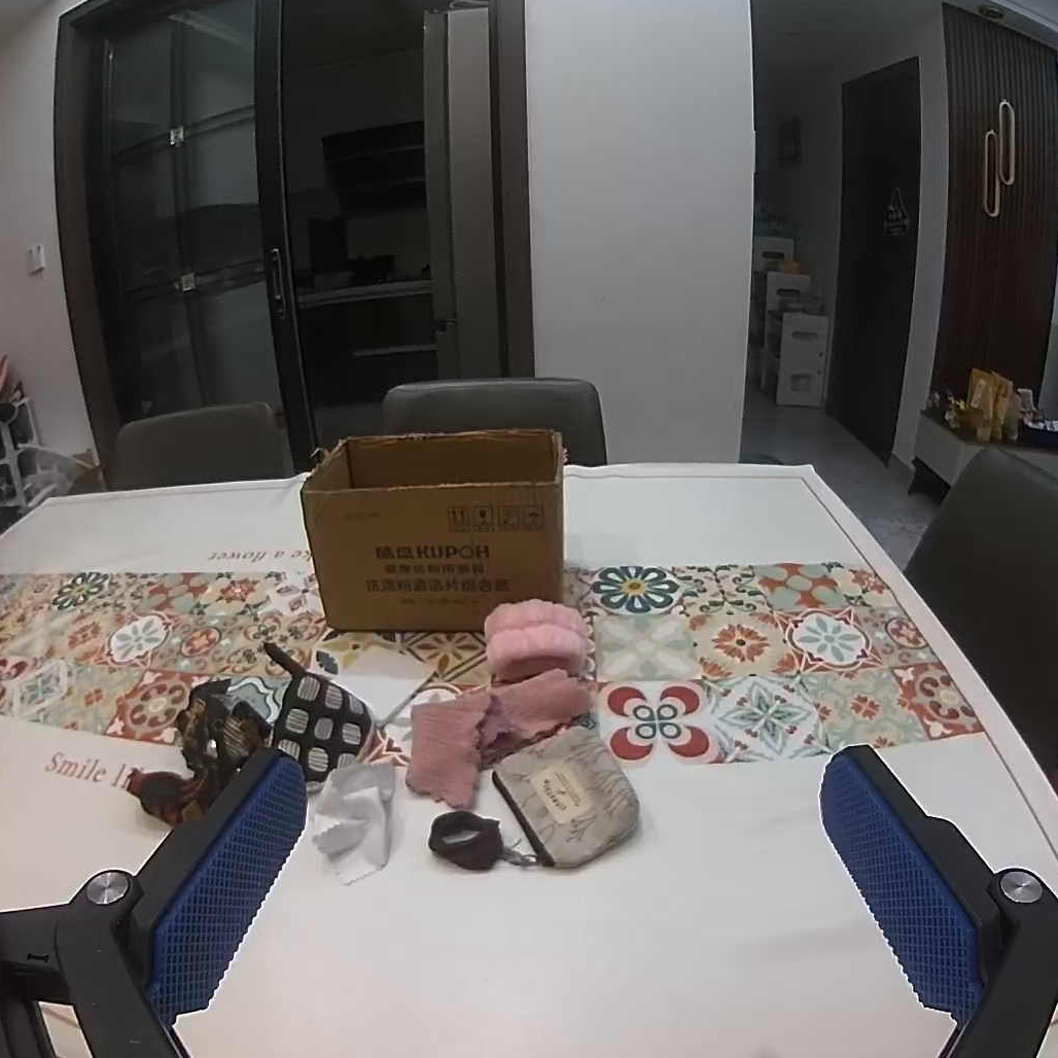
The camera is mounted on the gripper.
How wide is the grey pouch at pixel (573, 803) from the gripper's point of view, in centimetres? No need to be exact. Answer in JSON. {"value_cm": 8}
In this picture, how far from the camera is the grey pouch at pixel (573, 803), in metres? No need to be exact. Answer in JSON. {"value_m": 0.41}
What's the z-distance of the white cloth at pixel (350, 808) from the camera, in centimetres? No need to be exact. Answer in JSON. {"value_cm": 38}
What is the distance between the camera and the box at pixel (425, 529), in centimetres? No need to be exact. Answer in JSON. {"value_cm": 54}
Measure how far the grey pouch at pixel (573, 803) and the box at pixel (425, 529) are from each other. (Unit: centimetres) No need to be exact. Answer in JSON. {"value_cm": 26}
